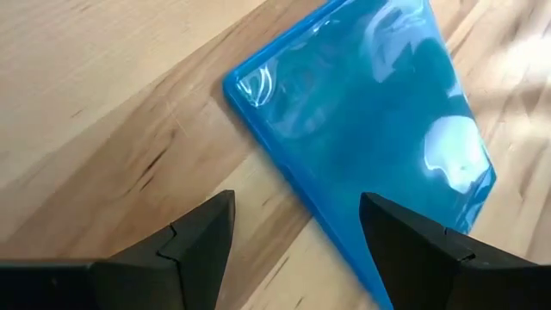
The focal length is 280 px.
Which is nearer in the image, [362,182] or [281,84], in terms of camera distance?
[281,84]

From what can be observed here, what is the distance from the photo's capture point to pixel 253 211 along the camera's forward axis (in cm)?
11.7

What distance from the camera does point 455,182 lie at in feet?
0.605

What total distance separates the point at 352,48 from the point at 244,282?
4.72 inches

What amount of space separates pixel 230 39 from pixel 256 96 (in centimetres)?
2.5

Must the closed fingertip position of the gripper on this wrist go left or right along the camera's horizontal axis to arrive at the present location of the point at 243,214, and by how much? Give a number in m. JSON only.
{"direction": "left", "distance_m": 0.024}

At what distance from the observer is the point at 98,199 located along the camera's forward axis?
88 millimetres

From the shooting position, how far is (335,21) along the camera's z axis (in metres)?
0.133

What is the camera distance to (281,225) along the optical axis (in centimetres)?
12.5

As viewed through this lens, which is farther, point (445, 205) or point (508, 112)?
point (508, 112)

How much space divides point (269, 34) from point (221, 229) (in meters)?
0.084

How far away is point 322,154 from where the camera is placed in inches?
5.05

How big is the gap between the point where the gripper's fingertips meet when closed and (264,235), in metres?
0.024

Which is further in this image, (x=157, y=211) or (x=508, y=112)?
(x=508, y=112)

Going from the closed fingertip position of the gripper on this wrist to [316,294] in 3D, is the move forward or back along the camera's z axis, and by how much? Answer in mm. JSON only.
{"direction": "forward", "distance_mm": 26}

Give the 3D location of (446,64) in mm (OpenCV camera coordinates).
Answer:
(111, -61, 182)

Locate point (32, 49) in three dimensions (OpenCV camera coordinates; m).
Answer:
(-0.070, -0.031, 0.079)

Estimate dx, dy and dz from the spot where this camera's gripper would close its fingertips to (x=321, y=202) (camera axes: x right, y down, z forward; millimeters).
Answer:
(10, 2, 20)

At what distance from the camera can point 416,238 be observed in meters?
0.072

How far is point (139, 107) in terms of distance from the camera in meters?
0.094

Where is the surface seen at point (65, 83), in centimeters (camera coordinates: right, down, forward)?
(-6.4, -2.2, 8.3)

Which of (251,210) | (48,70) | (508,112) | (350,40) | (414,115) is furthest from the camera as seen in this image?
(508,112)

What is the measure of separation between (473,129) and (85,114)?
231 mm

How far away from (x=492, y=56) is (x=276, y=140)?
238 mm

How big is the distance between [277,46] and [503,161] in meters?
0.251

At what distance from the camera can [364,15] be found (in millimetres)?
144

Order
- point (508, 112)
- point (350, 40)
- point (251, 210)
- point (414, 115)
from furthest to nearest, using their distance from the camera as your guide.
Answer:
1. point (508, 112)
2. point (414, 115)
3. point (350, 40)
4. point (251, 210)
